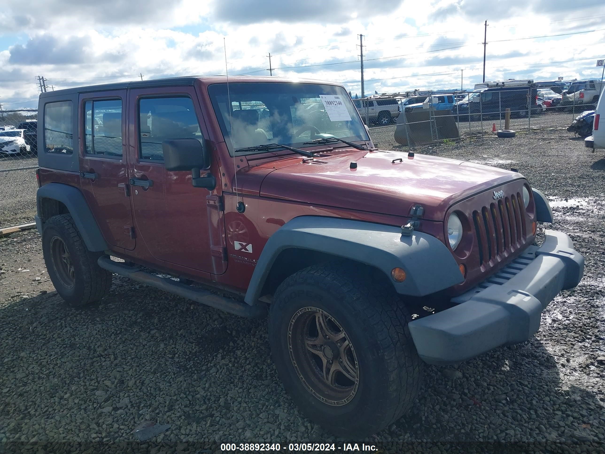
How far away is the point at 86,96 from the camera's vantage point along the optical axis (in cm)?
432

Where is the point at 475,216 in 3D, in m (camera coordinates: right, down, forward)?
(0.99, -0.06, 2.73)

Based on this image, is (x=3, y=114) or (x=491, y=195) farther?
(x=3, y=114)

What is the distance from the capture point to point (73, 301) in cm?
467

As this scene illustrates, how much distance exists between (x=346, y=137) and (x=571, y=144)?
43.4ft

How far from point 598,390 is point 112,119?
407 centimetres

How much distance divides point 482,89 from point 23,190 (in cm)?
2177

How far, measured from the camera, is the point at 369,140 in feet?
14.0

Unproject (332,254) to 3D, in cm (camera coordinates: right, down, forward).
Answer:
(17, 15, 264)

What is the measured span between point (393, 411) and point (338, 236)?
3.05ft

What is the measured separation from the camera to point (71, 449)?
2766 mm

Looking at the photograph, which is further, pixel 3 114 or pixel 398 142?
pixel 398 142

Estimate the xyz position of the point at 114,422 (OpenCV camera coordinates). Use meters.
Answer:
(-1.17, 1.21, 2.97)

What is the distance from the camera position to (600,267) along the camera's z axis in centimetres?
475

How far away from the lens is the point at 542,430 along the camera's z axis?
8.71 ft

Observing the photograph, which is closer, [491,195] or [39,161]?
[491,195]

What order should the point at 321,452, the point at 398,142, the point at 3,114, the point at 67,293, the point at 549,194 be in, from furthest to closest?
the point at 398,142 > the point at 3,114 > the point at 549,194 > the point at 67,293 > the point at 321,452

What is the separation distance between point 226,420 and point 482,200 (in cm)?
203

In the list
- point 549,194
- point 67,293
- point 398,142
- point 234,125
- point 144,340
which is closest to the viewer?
point 234,125

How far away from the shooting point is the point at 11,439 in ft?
9.50

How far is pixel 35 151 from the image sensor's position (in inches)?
663

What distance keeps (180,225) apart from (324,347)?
1506 mm

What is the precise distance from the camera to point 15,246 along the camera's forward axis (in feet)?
22.6
